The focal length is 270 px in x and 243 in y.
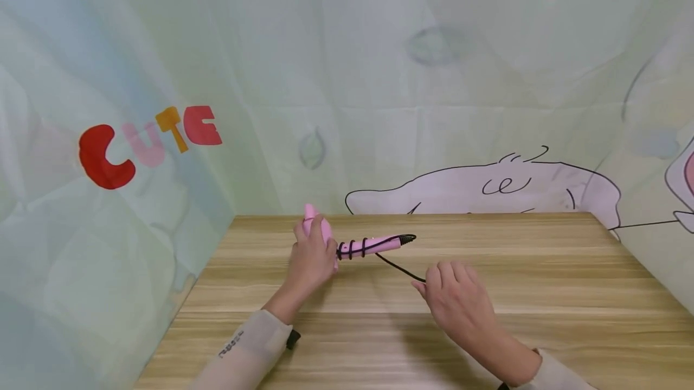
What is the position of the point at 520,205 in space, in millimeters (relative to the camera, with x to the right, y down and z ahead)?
(442, 32, 719)

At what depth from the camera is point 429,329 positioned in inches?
19.69

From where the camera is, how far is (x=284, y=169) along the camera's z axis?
2.128 feet

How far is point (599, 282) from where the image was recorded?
0.546m

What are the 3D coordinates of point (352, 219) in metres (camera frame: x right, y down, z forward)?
(-0.014, 0.074, 0.734)

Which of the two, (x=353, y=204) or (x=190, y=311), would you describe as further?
(x=353, y=204)

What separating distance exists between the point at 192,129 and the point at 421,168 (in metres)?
0.520

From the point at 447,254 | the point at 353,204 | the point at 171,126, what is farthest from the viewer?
the point at 353,204

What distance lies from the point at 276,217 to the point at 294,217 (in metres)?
0.051

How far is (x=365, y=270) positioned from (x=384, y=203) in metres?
0.210

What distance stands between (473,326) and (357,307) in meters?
0.245

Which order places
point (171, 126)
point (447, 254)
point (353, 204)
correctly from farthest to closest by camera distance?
point (353, 204) > point (447, 254) > point (171, 126)

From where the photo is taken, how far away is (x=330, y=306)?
53.5 centimetres

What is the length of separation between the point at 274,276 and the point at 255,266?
0.060 meters

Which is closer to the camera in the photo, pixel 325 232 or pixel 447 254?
pixel 325 232

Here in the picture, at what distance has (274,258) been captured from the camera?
64.1 cm

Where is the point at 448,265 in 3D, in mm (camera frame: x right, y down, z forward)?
(140, 121, 407)

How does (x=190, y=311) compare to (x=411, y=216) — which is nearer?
(x=190, y=311)

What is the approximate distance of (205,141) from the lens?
0.588 meters

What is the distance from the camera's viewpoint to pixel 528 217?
2.354ft

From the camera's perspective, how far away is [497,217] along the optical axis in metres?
0.725

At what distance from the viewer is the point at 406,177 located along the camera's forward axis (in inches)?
25.92

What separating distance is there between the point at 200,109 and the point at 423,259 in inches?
24.02
